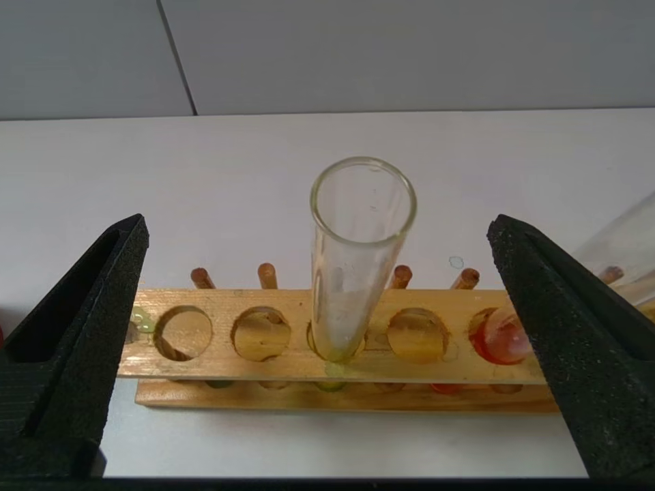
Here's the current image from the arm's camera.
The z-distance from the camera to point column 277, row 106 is 34.5 centimetres.
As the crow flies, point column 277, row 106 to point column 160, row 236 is 13.7 centimetres.
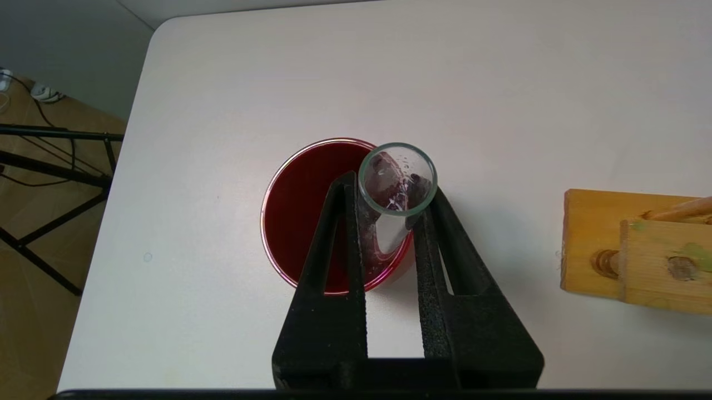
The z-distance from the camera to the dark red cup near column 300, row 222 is 22.0 centimetres.
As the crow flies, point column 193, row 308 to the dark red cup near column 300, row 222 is 15.0 centimetres.
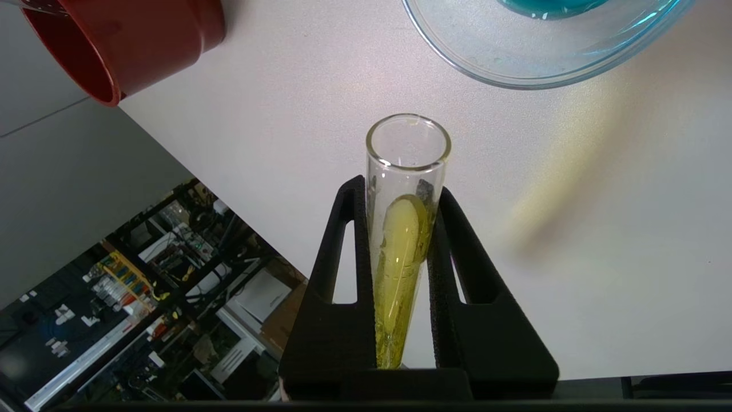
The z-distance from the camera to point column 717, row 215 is 15.4 centimetres.
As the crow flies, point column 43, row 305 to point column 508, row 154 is 450.2 centimetres.
